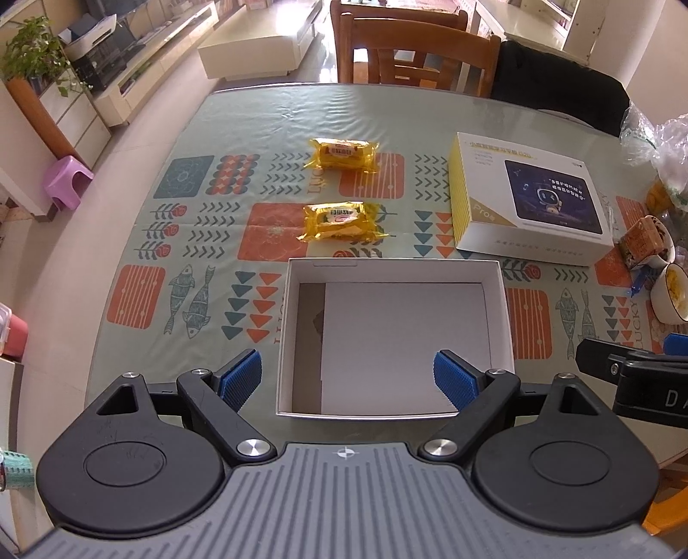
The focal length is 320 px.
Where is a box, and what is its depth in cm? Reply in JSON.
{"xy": [366, 327], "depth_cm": 38.2}
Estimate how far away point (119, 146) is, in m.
1.709
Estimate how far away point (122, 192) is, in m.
1.507
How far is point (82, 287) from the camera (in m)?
1.257
